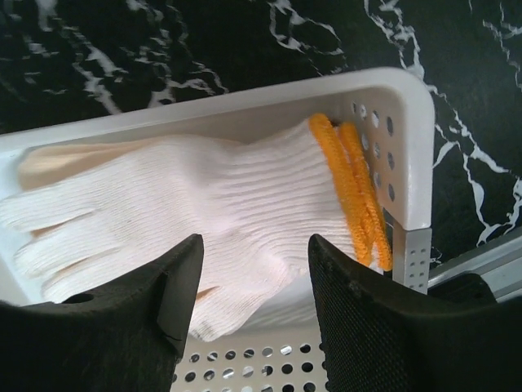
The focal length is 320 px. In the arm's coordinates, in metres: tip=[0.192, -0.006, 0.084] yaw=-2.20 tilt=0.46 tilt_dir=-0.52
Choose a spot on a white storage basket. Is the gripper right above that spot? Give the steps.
White storage basket: at (274, 354)
Spot straight below the gripper: (261, 206)
Offset right in the picture ≈ 0.010 m
Offset up in the picture ≈ -0.135 m
Picture right, in the arm's axes = (cos(yaw), sin(yaw)) = (cos(-2.20), sin(-2.20)) = (-0.589, -0.808)
Picture up, in the arm's axes = (-sin(yaw), cos(yaw)) = (0.808, -0.589)
Move = offset right · picture right + offset up · picture up = 0.010 · (-0.589, -0.808) + (-0.135) · (0.808, -0.589) = (-0.115, 0.071) m
New position = tip + move = (0.192, -0.006) + (-0.115, 0.071) = (0.077, 0.065) m
Length of the move = √((-0.115)² + 0.071²) = 0.135 m
Lined up (within 0.02 m)? 0.135 ≥ 0.02, so no
